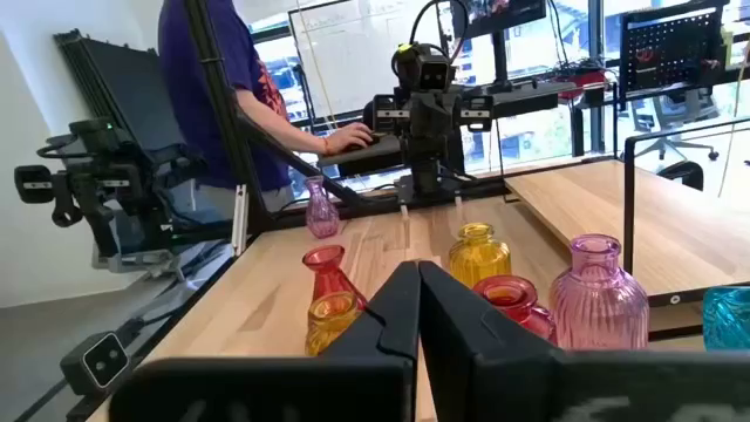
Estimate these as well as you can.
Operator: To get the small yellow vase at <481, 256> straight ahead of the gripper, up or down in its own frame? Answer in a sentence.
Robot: In the gripper frame, pointing straight at the small yellow vase at <481, 256> requires the gripper to move down.
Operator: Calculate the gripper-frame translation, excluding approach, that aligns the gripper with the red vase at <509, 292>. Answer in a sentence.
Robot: In its own frame, the gripper should go toward the red vase at <509, 292> by 5.9 centimeters right and 6.1 centimeters down.
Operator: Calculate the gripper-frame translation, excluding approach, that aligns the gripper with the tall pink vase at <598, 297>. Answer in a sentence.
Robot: In its own frame, the gripper should go toward the tall pink vase at <598, 297> by 12.5 centimeters right and 7.9 centimeters down.
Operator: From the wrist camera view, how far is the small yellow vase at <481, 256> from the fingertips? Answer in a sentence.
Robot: The separation between the fingertips and the small yellow vase at <481, 256> measures 26.5 centimeters.
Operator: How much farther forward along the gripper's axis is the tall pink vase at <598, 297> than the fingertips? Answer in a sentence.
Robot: Looking down the gripper's axis, the fingertips are behind the tall pink vase at <598, 297> by 10.9 centimeters.
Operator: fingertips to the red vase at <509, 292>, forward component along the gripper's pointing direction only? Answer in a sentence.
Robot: In the gripper's forward direction, the gap from the tips to the red vase at <509, 292> measures 8.6 centimeters.
